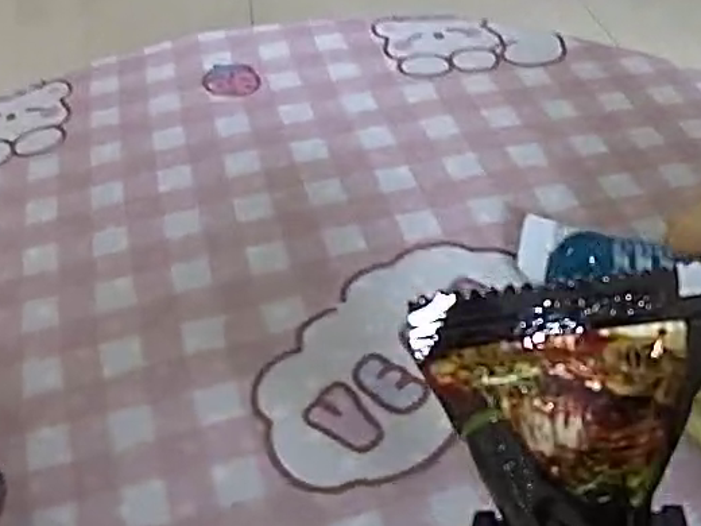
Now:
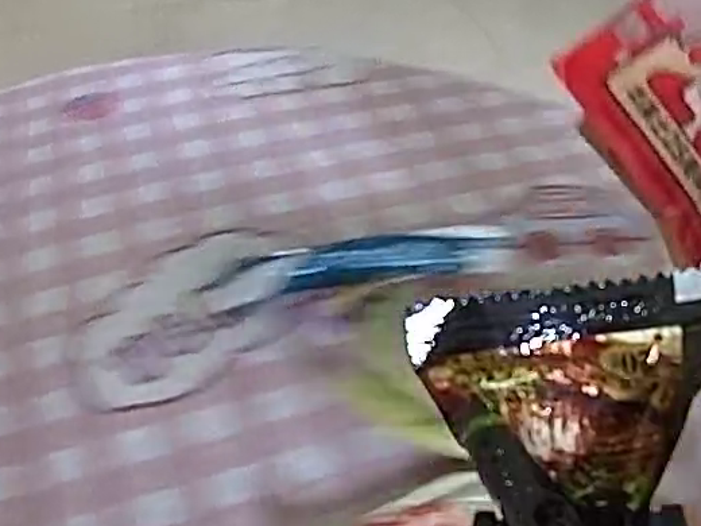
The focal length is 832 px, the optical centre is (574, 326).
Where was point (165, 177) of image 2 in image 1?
[339, 172]
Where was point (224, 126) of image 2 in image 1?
[404, 109]
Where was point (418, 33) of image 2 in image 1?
[514, 3]
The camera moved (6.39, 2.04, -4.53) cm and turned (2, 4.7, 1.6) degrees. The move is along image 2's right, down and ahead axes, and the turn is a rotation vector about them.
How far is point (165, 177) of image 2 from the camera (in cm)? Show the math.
In image 1: (339, 172)
Lens distortion: too large to triangulate
Depth ≈ 29.5 cm
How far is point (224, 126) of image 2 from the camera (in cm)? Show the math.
In image 1: (404, 109)
Lens distortion: too large to triangulate
Depth ≈ 32.5 cm
